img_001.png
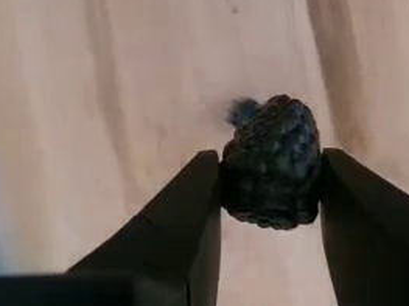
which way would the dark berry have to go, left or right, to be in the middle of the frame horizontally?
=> left
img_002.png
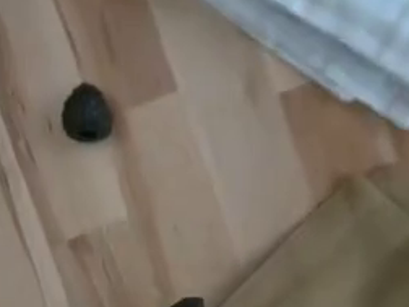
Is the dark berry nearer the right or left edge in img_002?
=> left
